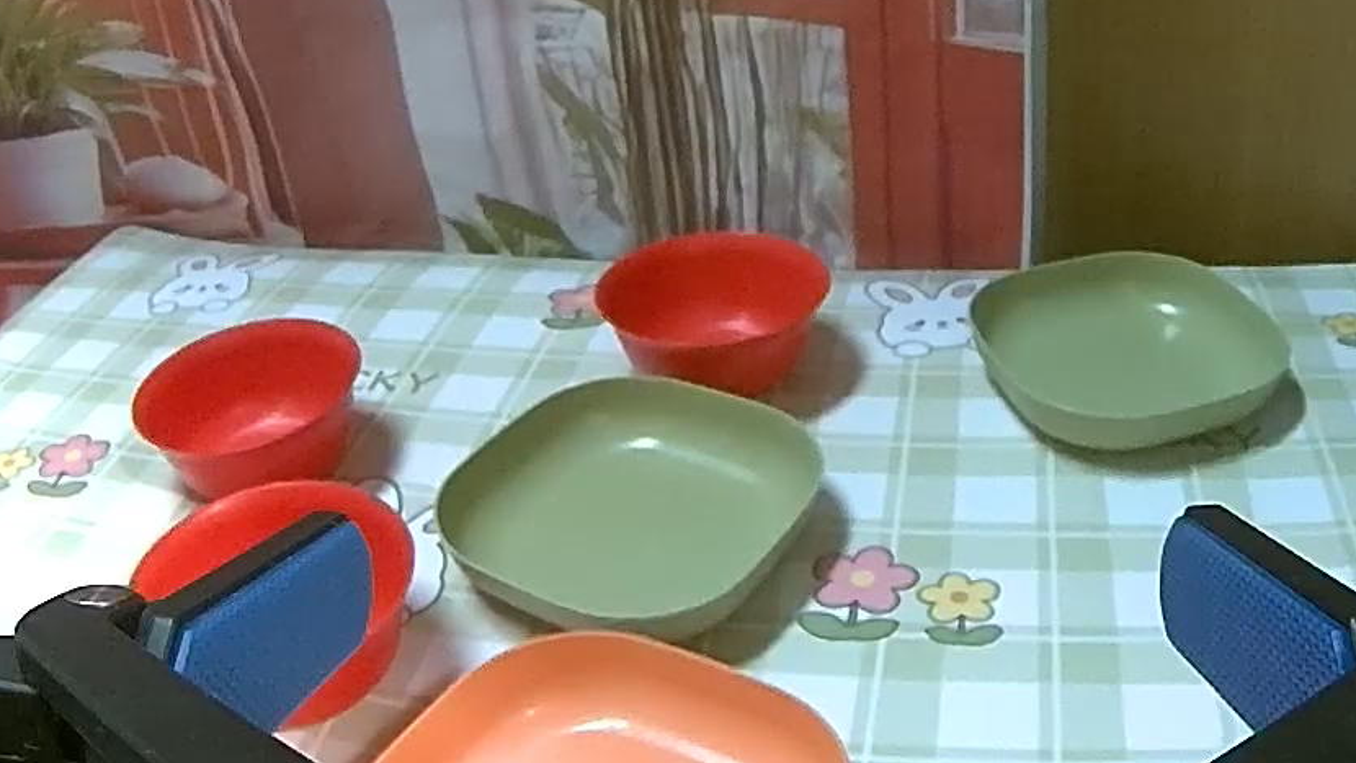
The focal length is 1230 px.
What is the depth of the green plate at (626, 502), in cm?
53.3
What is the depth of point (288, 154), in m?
0.801
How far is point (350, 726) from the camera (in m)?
0.415
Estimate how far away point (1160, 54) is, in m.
0.714
